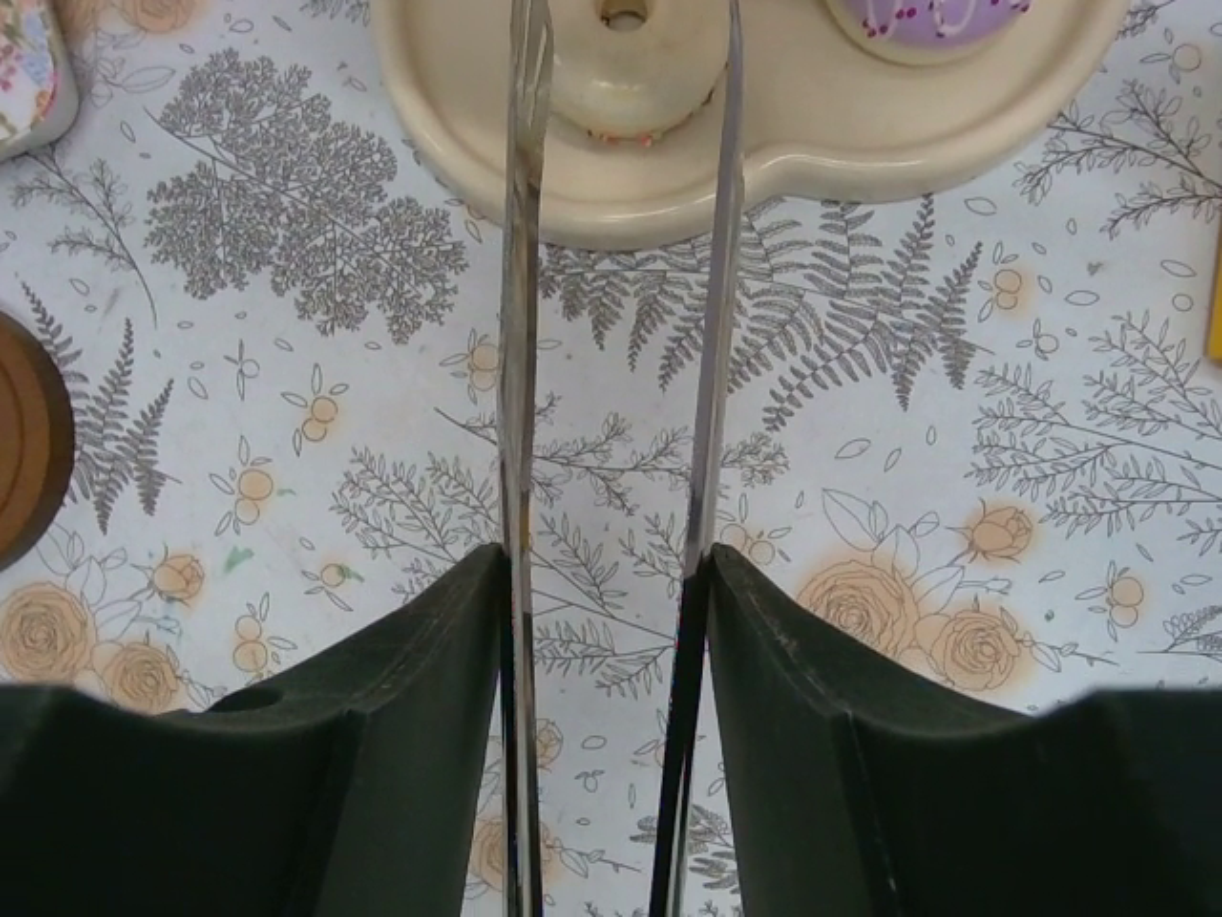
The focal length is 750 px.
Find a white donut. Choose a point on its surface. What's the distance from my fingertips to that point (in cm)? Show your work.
Where the fingertips would meet: at (604, 563), depth ≈ 14.9 cm
White donut: at (625, 85), depth ≈ 22.9 cm
Forward = object depth - fingertip depth = 22.9 - 14.9 = 8.0 cm
Right of the fingertips ≈ 0.6 cm
Down from the fingertips ≈ -13.6 cm
Straight-line distance = √(forward² + right² + down²) = √(8.0² + 0.6² + (-13.6)²) = 15.8 cm
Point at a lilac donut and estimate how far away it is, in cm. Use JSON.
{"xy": [898, 29], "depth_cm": 22.4}
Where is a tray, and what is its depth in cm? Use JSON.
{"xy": [846, 125], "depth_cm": 24.5}
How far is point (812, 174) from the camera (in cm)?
24.5
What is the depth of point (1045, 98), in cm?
23.6
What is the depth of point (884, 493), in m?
0.250
